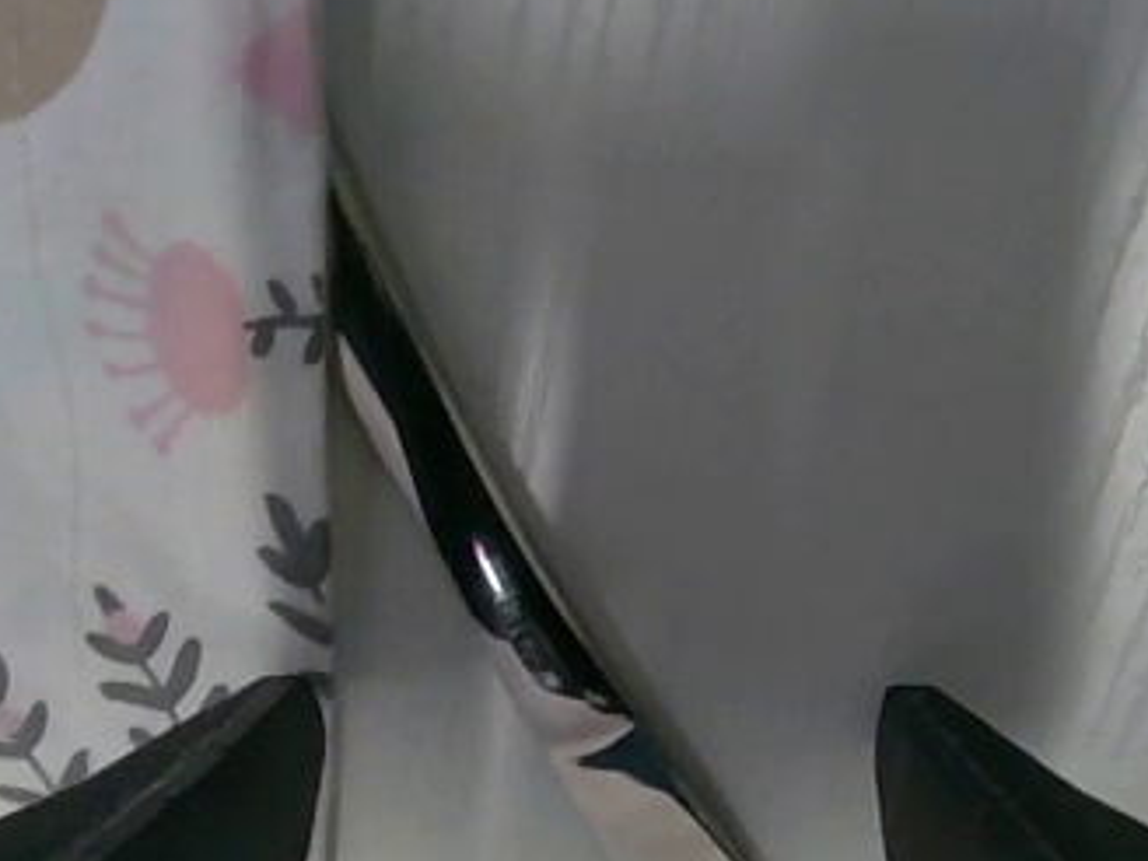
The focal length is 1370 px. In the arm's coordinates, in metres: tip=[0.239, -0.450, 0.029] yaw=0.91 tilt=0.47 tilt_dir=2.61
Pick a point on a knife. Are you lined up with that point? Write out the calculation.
Knife: pixel (610, 761)
Going straight down, the gripper lands at: (597, 706)
Error right in the image ≈ 0.001 m
Error up in the image ≈ -0.008 m
Image right, in the arm's axes = (cos(yaw), sin(yaw)) = (cos(0.91), sin(0.91)) = (0.614, 0.790)
Image up, in the arm's axes = (-sin(yaw), cos(yaw)) = (-0.790, 0.614)
Move = error right × image right + error up × image up = 0.001 × (0.614, 0.790) + (-0.008) × (-0.790, 0.614) = (0.007, -0.004) m
New position = tip + move = (0.239, -0.450) + (0.007, -0.004) = (0.246, -0.454) m
Length of the move = √(0.007² + (-0.004)²) = 0.008 m
Lined up (within 0.02 m)? 0.008 < 0.02, so yes
